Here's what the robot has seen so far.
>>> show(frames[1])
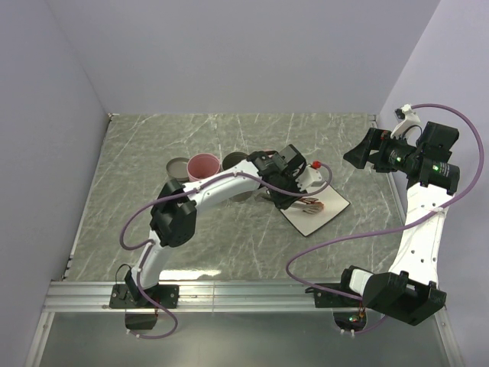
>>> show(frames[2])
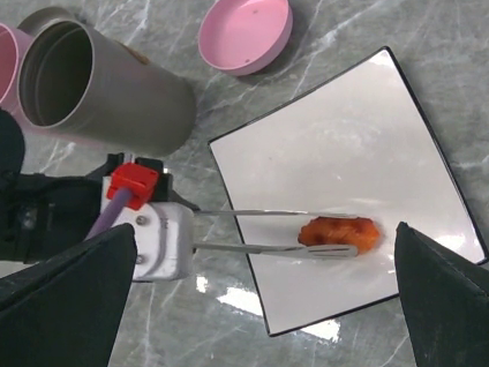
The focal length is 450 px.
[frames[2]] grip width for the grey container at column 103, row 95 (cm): 9.7
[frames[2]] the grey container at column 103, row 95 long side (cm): 18.2
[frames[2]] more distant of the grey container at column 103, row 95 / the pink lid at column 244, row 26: pink lid
